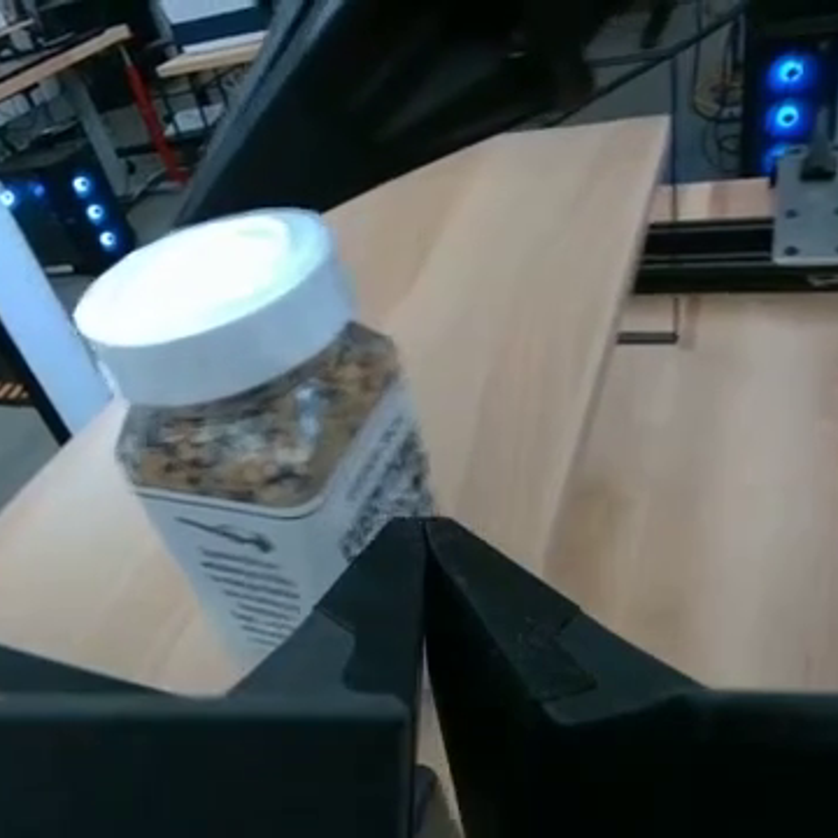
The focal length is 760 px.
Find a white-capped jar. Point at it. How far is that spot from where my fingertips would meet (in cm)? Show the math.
Where the fingertips would meet: at (431, 557), depth ≈ 11.0 cm
White-capped jar: at (271, 450), depth ≈ 12.2 cm
Forward = object depth − fingertip depth = 12.2 − 11.0 = 1.2 cm
Right of the fingertips ≈ -2.5 cm
Down from the fingertips ≈ -1.5 cm
Total distance = √(forward² + right² + down²) = √(1.2² + (-2.5)² + (-1.5)²) = 3.2 cm
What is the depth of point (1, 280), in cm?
156.7
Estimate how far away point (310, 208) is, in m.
0.150
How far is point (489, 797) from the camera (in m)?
0.072
